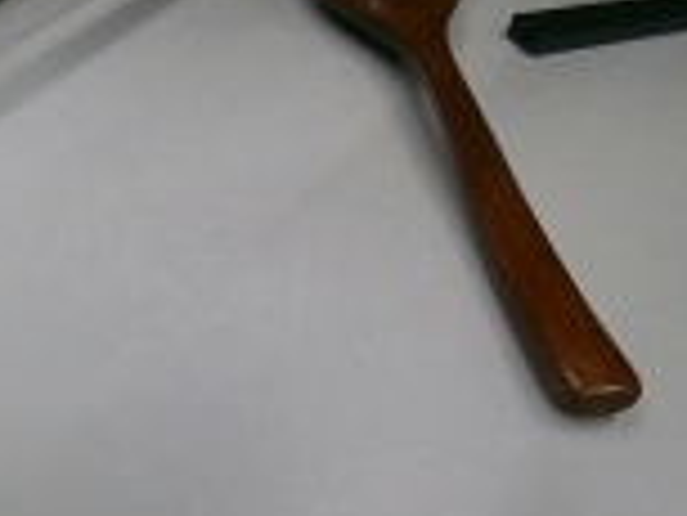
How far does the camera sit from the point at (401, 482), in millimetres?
Approx. 162 mm.
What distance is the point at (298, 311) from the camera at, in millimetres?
Approx. 187 mm.
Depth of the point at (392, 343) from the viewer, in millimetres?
Approx. 185 mm.
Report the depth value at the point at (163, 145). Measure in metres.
Approx. 0.217 m.
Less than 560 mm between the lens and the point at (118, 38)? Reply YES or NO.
YES.
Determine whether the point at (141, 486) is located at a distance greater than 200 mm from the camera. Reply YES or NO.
NO.
